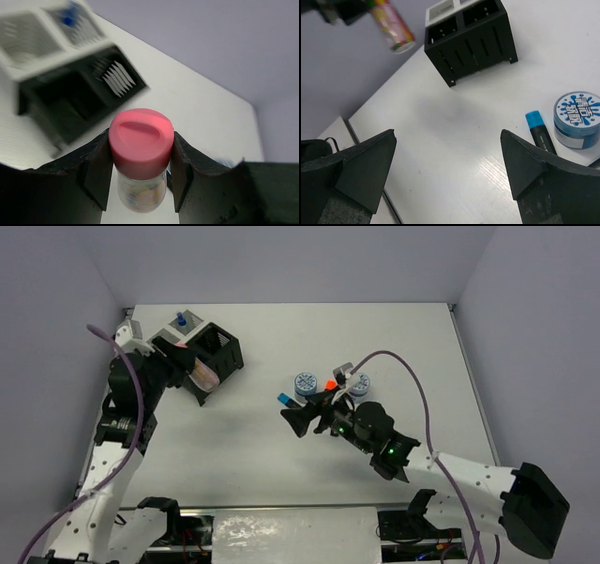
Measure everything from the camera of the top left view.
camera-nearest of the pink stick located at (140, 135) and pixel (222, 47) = pink stick located at (140, 135)
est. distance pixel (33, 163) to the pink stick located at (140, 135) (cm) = 29
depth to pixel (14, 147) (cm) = 31
